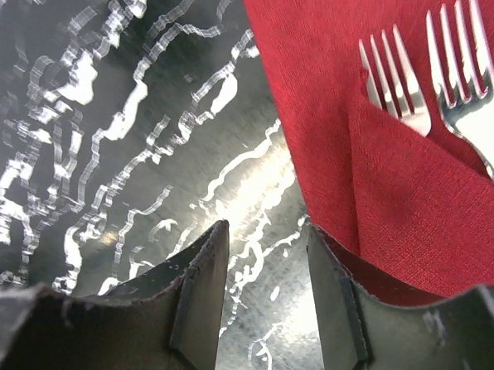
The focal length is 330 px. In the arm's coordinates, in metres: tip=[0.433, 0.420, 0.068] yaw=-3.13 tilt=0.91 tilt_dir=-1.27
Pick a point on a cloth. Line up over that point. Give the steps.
Cloth: at (411, 201)
Where the gripper would land: (296, 218)
Gap right in the picture ≈ 0.064 m
Gap up in the picture ≈ 0.012 m
Picture right, in the arm's axes = (cos(yaw), sin(yaw)) = (cos(-3.13), sin(-3.13)) = (-1.000, -0.012)
Picture up, in the arm's axes = (-sin(yaw), cos(yaw)) = (0.012, -1.000)
Move = gap right × picture right + gap up × picture up = 0.064 × (-1.000, -0.012) + 0.012 × (0.012, -1.000) = (-0.064, -0.013) m
New position = tip + move = (0.433, 0.420) + (-0.064, -0.013) = (0.369, 0.407) m
Length of the move = √((-0.064)² + (-0.013)²) = 0.065 m
Lined up to begin with (within 0.02 m)? 0.065 ≥ 0.02, so no
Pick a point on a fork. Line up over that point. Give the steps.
Fork: at (472, 117)
Where the gripper would land: (296, 218)
Gap right in the picture ≈ 0.093 m
Gap up in the picture ≈ 0.053 m
Picture right, in the arm's axes = (cos(yaw), sin(yaw)) = (cos(-3.13), sin(-3.13)) = (-1.000, -0.012)
Picture up, in the arm's axes = (-sin(yaw), cos(yaw)) = (0.012, -1.000)
Move = gap right × picture right + gap up × picture up = 0.093 × (-1.000, -0.012) + 0.053 × (0.012, -1.000) = (-0.092, -0.054) m
New position = tip + move = (0.433, 0.420) + (-0.092, -0.054) = (0.341, 0.366) m
Length of the move = √((-0.092)² + (-0.054)²) = 0.107 m
Lined up to begin with (within 0.02 m)? 0.107 ≥ 0.02, so no
